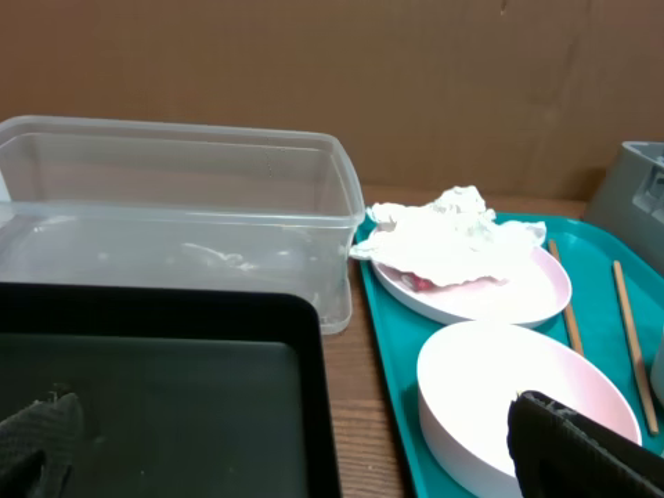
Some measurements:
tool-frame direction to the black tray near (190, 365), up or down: down
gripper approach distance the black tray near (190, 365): 180 mm
